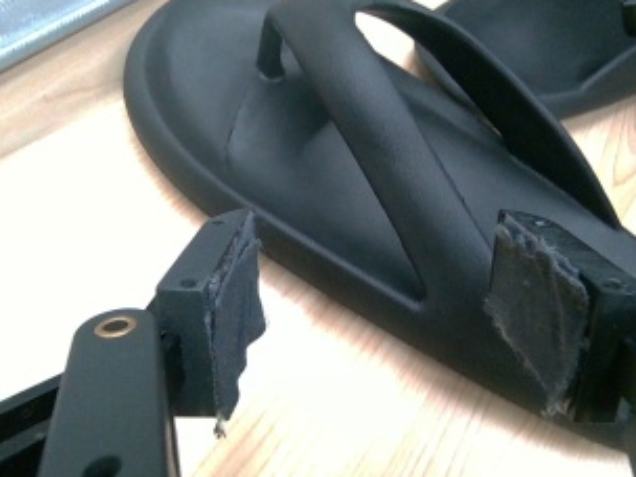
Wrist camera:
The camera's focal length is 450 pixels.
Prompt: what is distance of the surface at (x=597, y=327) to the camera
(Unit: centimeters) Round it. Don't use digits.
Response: seven centimetres

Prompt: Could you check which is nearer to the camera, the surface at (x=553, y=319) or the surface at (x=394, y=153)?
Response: the surface at (x=553, y=319)

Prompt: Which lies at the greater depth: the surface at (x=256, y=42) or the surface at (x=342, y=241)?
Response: the surface at (x=256, y=42)

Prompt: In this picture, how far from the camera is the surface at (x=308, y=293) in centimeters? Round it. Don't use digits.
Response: eighteen centimetres

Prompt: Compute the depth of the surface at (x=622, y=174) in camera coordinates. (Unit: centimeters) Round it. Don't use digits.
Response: twenty-four centimetres

